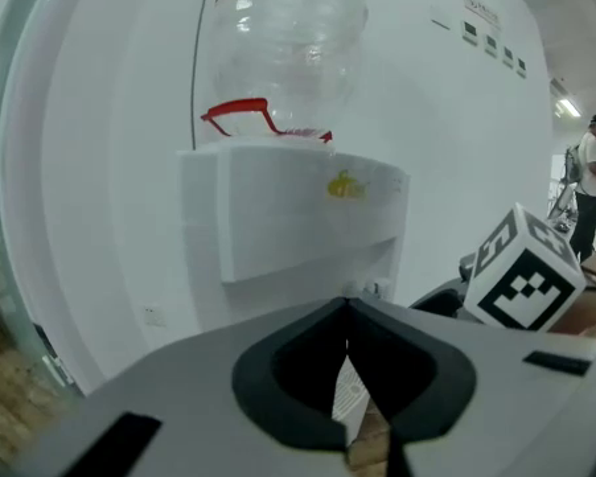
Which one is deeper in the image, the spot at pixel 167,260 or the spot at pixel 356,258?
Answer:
the spot at pixel 167,260
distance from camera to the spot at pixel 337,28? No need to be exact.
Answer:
36 centimeters
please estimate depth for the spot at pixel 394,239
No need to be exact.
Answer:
28 centimeters
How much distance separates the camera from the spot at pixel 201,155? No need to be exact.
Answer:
12 centimeters
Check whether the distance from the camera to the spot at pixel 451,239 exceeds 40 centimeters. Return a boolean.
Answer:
true
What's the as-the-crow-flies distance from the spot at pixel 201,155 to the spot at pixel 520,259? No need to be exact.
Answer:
21 centimeters
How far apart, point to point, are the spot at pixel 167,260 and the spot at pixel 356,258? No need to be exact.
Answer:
52 centimeters
